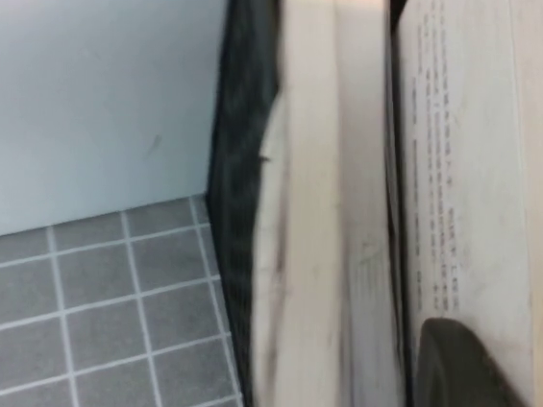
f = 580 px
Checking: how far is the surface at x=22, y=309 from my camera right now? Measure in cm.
41.5 centimetres
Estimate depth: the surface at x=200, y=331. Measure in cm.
42.6 centimetres
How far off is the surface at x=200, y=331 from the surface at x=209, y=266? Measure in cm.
5.1 centimetres
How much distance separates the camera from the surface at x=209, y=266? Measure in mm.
449 millimetres
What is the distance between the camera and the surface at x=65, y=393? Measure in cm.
39.5 centimetres
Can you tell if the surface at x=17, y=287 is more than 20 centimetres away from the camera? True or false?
True
